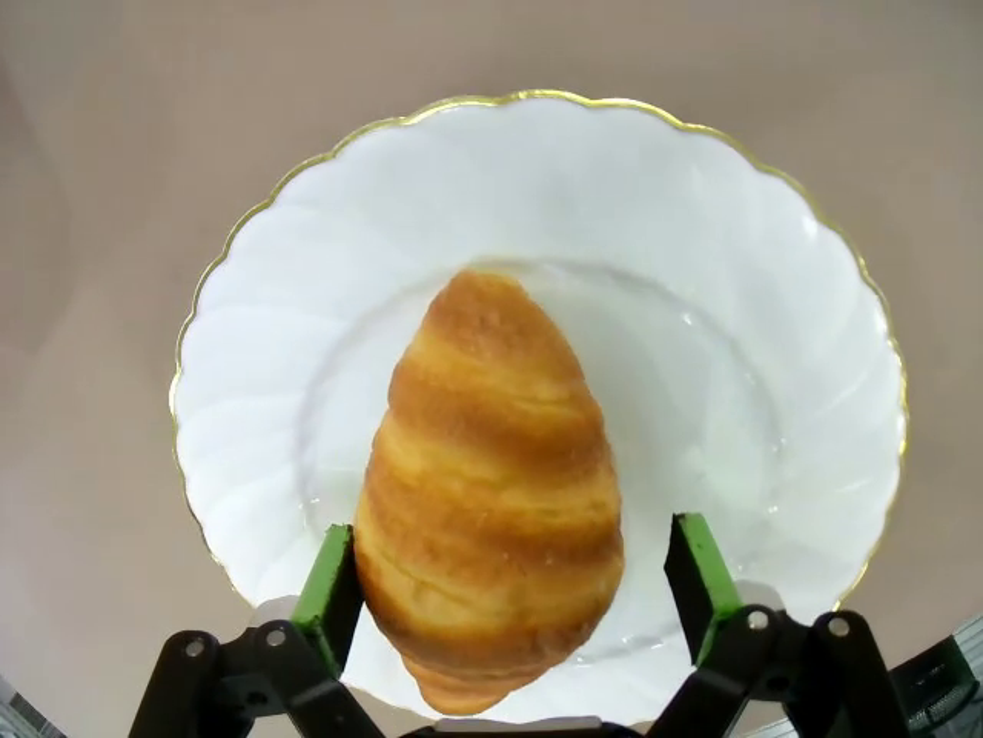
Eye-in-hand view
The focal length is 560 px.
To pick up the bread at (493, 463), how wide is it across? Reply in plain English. Width-wise, the bread at (493, 463) comes in at 61 millimetres.
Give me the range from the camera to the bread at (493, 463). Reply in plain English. Looking through the camera, the bread at (493, 463) is about 114 millimetres away.
